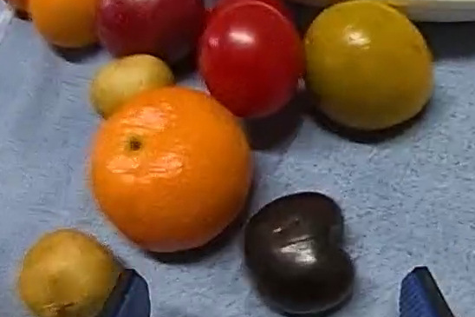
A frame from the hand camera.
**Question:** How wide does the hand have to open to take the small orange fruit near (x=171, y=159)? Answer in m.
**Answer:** Best guess: 0.042 metres.

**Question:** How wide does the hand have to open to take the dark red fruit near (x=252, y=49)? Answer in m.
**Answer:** Best guess: 0.029 metres.

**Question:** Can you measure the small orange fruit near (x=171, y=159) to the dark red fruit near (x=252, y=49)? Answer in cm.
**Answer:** Roughly 3.7 centimetres in a straight line.

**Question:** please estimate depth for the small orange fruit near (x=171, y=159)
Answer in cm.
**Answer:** Estimated at 12.8 centimetres.

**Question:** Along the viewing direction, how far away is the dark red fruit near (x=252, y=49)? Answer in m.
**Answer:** The depth is 0.141 metres.

